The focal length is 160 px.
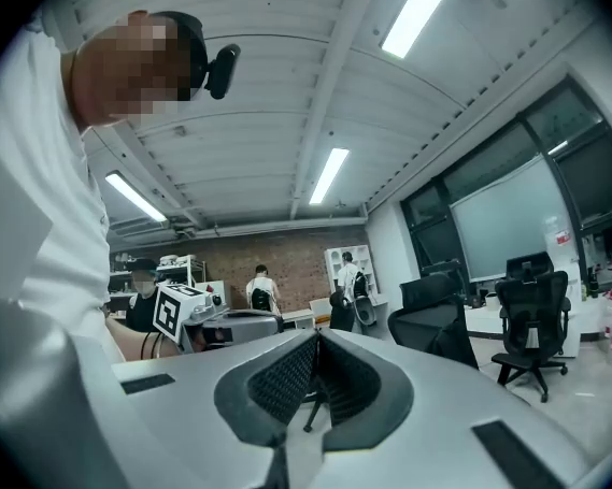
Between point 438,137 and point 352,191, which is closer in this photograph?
point 438,137

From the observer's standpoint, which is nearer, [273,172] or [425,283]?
[425,283]

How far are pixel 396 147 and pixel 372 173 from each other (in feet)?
2.15

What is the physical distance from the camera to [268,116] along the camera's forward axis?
1.42m

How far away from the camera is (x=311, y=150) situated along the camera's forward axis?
1.76 metres

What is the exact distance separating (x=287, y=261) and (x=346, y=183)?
2.00 meters

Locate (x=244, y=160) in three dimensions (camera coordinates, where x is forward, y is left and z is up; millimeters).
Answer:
(1956, 809, 1097)

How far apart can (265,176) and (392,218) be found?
255.4cm

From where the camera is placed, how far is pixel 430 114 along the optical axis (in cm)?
136.9

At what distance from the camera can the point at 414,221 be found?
9.749 feet

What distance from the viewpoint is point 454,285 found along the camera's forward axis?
28.10 inches

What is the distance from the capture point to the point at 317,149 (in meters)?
1.98

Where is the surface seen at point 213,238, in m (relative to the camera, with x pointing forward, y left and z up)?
(3.326, 2.017, 0.149)

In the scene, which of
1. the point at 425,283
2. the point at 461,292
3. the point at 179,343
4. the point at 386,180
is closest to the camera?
the point at 179,343

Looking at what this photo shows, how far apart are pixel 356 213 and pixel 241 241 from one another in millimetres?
2819

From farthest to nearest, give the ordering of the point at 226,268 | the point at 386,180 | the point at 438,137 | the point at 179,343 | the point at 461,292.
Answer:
the point at 226,268
the point at 386,180
the point at 461,292
the point at 438,137
the point at 179,343

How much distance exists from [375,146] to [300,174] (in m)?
1.14

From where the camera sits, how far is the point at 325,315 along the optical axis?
307.9 cm

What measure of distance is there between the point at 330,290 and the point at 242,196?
260.9 cm

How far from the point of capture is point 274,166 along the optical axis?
215.4 cm

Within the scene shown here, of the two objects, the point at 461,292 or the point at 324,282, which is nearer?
the point at 461,292

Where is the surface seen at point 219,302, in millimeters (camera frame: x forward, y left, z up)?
(256, 149, -99)

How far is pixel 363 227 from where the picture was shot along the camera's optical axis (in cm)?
405.1
